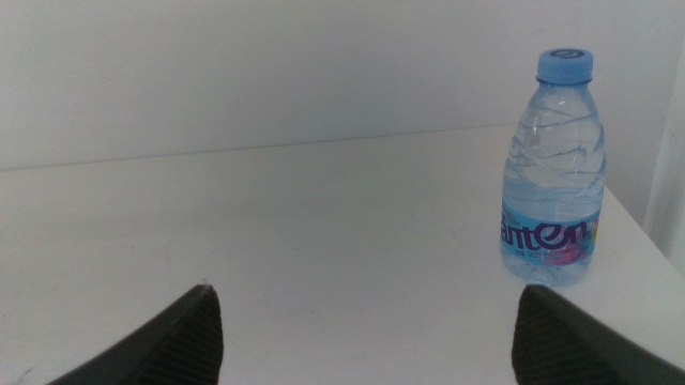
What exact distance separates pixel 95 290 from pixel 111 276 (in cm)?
1.8

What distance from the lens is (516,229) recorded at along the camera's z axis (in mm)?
341

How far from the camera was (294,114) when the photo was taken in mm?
626

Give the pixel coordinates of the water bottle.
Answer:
(553, 170)

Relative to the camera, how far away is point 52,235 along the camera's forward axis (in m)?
0.478

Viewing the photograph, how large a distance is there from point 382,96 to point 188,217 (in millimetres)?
278

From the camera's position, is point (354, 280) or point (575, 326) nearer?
point (575, 326)

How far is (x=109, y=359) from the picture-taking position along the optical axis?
0.081m

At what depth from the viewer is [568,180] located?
0.307m

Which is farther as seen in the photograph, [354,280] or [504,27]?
[504,27]

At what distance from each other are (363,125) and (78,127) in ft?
1.245

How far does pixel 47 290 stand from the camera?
1.333 feet

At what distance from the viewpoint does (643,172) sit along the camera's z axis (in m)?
0.641

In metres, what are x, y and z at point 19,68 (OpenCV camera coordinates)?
(-0.406, -0.154, 0.610)

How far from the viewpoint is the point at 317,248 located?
1.393 ft

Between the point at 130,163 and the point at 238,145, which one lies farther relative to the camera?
the point at 238,145

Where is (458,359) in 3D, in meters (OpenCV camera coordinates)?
(0.073, 0.107, 0.307)

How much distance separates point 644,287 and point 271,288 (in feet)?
0.898
